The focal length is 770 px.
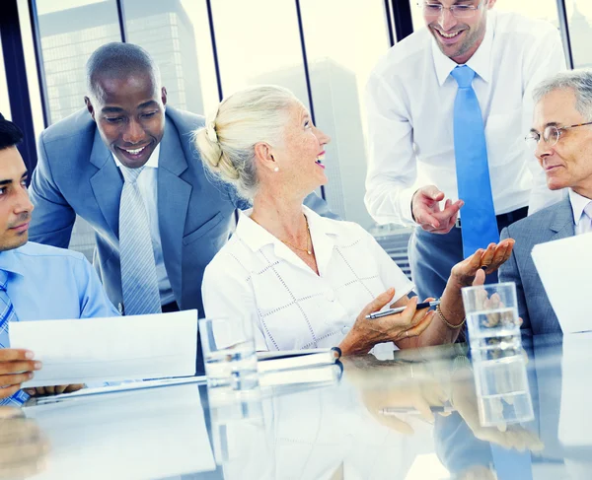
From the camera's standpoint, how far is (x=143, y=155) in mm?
3027

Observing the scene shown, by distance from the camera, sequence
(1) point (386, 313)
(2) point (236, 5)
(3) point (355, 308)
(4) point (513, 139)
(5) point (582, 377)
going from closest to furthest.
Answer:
(5) point (582, 377) < (1) point (386, 313) < (3) point (355, 308) < (4) point (513, 139) < (2) point (236, 5)

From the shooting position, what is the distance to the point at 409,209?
2.56 m

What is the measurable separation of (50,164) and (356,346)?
5.78ft

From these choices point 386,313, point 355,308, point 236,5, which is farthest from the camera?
point 236,5

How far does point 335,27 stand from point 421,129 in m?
1.16

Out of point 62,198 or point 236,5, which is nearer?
point 62,198

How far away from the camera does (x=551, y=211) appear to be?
84.5 inches

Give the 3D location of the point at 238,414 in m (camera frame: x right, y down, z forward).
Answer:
(-0.08, 0.25, 1.12)

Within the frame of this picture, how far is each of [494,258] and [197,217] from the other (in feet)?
4.85

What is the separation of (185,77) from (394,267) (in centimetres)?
205

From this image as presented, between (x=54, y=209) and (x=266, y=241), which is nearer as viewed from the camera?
(x=266, y=241)

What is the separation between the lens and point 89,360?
1.57 meters

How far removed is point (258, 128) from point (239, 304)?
0.55 meters

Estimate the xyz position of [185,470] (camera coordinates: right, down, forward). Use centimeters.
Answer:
(-11, 23, 76)

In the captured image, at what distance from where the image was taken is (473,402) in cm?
94

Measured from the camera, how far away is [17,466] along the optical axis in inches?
35.1

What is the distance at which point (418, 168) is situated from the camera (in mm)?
2994

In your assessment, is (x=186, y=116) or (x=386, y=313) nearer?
(x=386, y=313)

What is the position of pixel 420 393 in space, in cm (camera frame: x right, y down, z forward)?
(17, 21, 106)

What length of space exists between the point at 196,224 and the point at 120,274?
37 cm

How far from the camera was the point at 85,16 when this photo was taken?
3.98 meters

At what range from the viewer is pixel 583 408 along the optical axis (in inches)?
31.8
